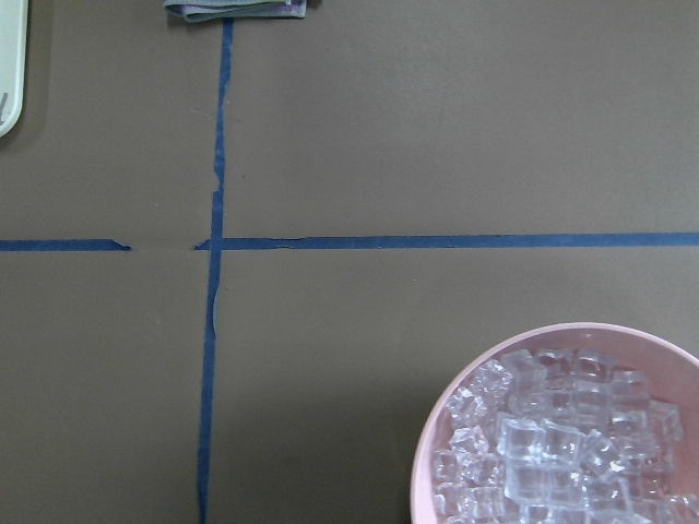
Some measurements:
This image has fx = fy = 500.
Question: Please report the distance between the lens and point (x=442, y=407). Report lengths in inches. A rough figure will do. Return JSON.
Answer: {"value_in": 12}

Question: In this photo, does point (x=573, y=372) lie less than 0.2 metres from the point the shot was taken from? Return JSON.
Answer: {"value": false}

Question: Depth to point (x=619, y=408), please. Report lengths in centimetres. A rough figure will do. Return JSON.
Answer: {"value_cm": 33}

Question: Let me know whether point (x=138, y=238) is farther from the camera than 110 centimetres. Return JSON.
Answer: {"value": false}

